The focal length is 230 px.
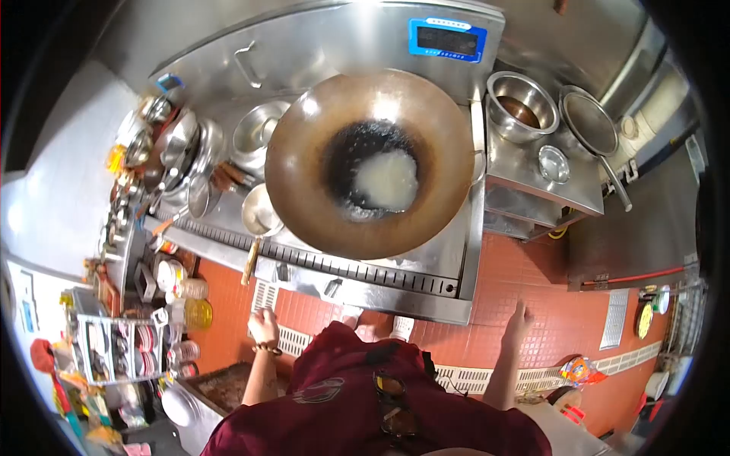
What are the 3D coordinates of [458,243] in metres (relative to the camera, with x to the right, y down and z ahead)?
(0.322, 0.059, 0.695)

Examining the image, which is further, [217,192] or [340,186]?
[217,192]

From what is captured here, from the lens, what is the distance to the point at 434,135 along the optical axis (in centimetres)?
63.9

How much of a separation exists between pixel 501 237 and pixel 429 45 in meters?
1.24

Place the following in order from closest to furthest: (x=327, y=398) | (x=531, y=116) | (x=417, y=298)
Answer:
(x=327, y=398) < (x=531, y=116) < (x=417, y=298)

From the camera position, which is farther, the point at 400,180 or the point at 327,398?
the point at 400,180

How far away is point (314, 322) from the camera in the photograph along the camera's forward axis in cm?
147.8

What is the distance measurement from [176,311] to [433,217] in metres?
2.10

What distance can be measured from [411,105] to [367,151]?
0.723 ft

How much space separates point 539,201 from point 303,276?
1.13 meters

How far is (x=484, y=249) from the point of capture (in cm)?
137.2

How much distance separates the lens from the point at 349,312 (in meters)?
1.42

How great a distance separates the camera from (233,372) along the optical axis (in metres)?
1.11

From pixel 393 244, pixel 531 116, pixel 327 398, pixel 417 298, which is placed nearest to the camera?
pixel 327 398

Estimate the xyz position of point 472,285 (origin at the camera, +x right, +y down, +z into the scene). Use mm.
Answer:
(347, 183, 627)

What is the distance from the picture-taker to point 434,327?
1276mm

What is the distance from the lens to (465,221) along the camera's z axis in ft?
2.26

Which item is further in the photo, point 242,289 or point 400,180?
point 242,289

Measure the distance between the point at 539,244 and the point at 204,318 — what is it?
265.0 centimetres

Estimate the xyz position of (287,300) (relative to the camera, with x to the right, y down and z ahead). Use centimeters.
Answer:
(-49.6, 53.7, 153.9)

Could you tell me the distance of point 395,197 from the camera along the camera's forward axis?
2.297 ft

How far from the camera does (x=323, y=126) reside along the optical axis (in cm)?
71.6

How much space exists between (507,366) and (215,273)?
221.3 cm
